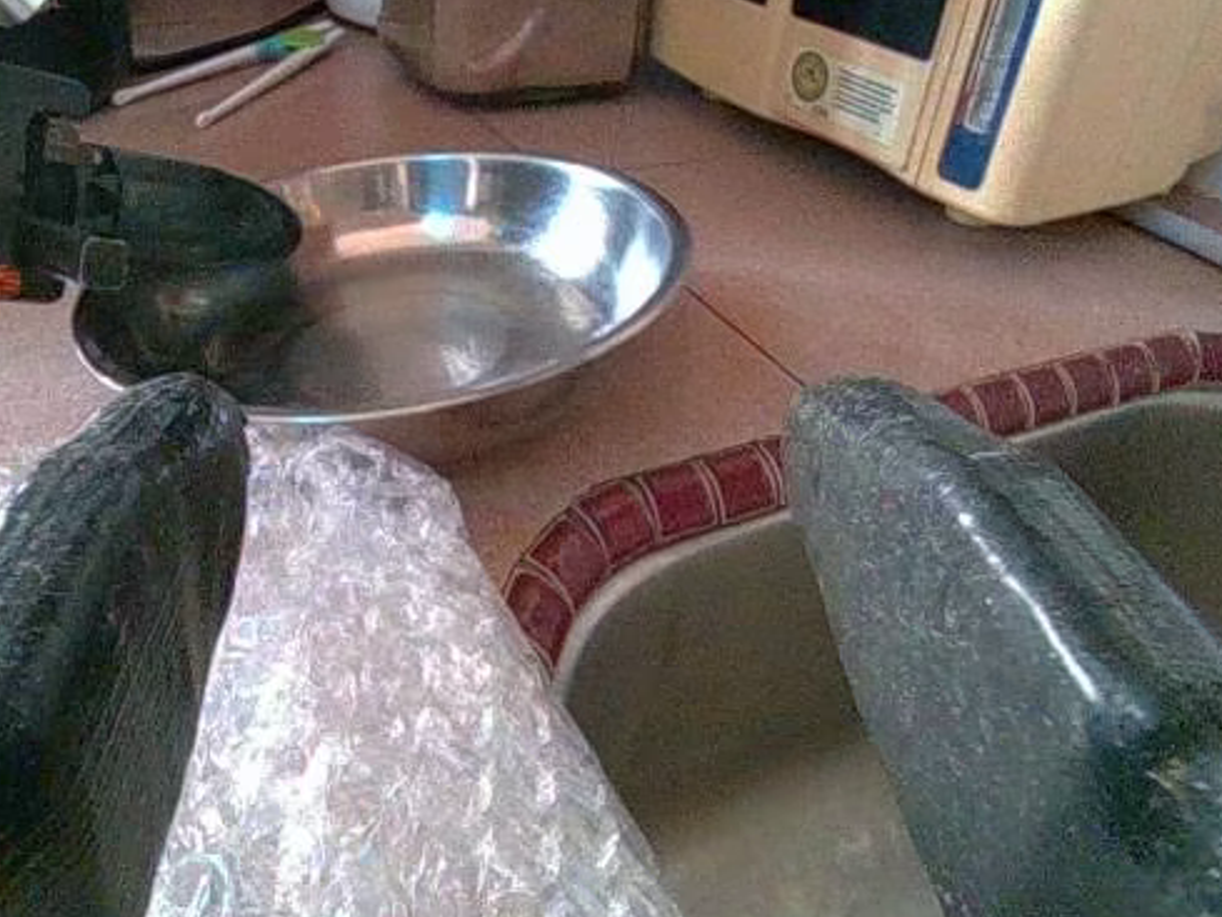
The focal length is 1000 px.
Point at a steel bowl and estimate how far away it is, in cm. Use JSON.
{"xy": [456, 286], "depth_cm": 33.4}
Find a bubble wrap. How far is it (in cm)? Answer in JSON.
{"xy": [398, 815], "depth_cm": 12.6}
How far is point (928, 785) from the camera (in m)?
0.074
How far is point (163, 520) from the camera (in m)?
0.075
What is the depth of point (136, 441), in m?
0.079
